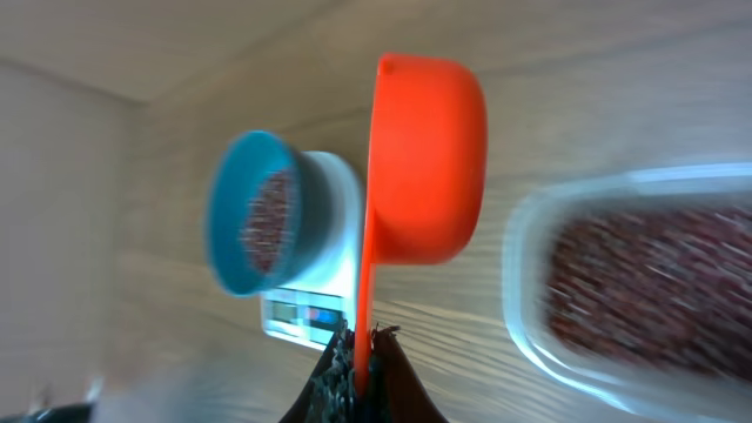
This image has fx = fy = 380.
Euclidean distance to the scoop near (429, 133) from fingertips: 5.5 cm
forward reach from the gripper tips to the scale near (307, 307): 27.2 cm
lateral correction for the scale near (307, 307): left
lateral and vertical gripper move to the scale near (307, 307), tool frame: left by 7.6 cm; down by 20.7 cm
